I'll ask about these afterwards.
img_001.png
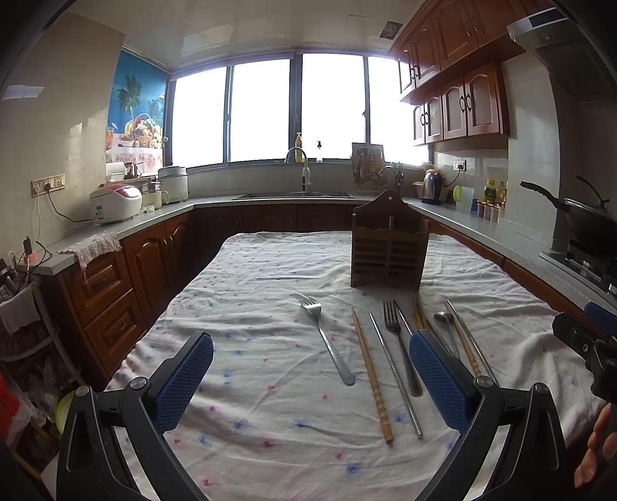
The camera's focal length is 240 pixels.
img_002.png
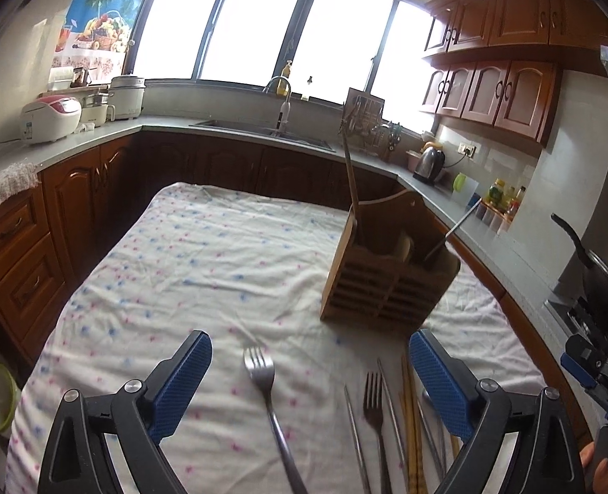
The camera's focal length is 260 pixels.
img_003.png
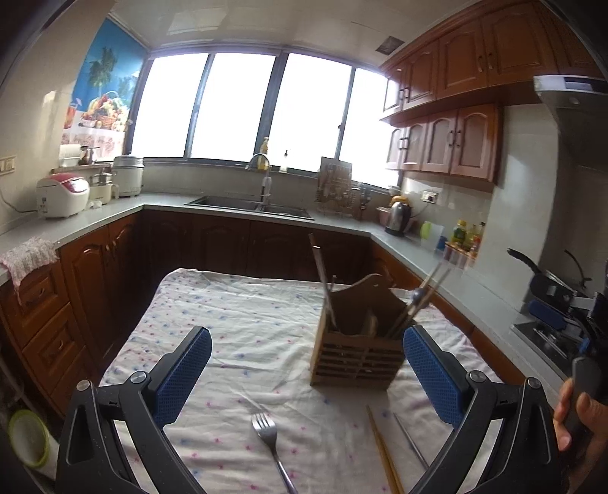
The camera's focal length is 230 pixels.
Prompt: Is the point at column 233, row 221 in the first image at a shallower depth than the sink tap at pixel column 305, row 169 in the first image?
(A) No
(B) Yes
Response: (B)

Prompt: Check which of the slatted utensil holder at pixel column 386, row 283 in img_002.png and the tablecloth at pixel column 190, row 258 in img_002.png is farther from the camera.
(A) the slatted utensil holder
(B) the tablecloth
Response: (B)

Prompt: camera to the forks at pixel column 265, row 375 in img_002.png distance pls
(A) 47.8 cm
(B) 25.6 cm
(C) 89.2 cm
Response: (B)

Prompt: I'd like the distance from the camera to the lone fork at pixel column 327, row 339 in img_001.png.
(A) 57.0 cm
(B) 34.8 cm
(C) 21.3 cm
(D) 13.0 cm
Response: (B)

